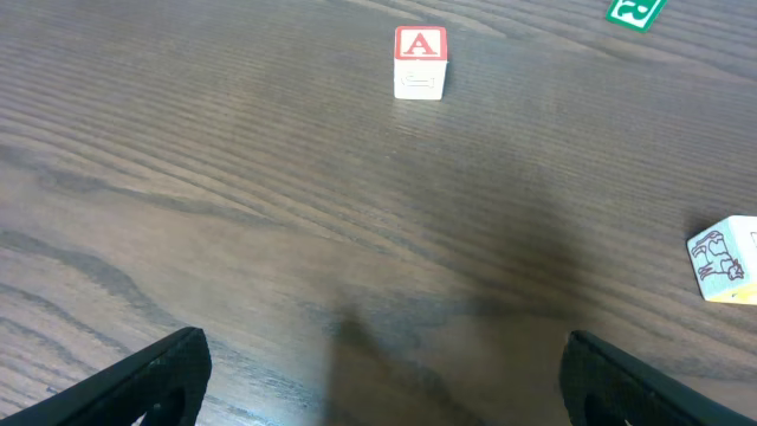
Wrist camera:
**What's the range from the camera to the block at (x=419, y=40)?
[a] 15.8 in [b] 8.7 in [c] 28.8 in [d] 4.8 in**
b

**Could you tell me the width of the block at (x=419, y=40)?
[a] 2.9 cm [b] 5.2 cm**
a

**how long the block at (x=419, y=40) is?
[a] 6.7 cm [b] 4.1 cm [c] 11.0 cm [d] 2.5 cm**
b

